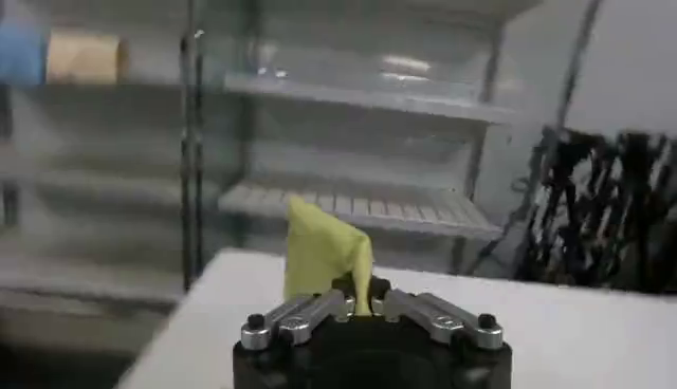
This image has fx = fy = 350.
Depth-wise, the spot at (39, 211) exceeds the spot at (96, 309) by 1.0 feet.
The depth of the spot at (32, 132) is 4.4 feet.
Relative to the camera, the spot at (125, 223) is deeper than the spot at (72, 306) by 1.0 feet.
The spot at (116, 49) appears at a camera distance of 3.3 feet.
